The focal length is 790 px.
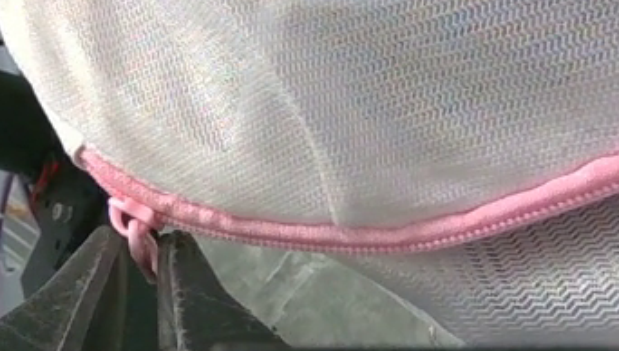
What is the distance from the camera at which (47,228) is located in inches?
18.41

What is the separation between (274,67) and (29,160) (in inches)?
15.57

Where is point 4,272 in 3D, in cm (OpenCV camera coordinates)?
(-21.3, 6.8, 52.4)

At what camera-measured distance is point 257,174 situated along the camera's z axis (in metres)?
0.120

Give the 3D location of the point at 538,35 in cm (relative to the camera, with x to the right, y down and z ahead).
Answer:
(3.0, -1.9, 11.1)

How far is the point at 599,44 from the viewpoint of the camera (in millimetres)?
110

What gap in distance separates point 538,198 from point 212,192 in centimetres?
4.7

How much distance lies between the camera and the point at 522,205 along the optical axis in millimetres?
116

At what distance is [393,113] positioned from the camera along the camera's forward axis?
114 millimetres

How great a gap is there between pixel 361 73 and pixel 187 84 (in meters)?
0.028

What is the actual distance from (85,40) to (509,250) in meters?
0.076

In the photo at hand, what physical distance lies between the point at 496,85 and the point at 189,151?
46 mm

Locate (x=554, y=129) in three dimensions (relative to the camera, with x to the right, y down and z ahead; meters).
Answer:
(0.033, -0.006, 0.115)

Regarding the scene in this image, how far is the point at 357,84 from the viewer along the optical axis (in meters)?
0.113

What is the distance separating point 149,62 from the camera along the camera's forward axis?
0.125 meters

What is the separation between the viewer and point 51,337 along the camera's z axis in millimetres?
86

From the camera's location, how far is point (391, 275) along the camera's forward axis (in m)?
0.134

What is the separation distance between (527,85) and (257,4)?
0.129 ft
